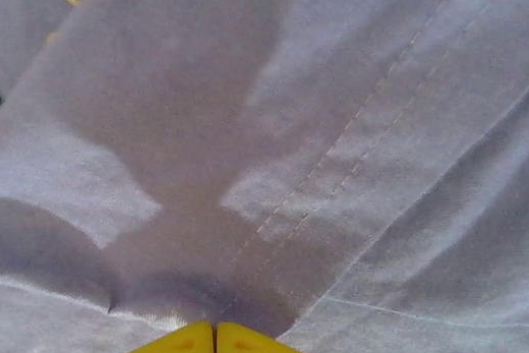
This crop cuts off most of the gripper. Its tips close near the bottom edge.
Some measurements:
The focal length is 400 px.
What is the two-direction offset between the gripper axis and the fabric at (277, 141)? 0.014 meters right; 0.044 meters up.
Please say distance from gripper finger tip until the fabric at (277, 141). 0.049 meters.
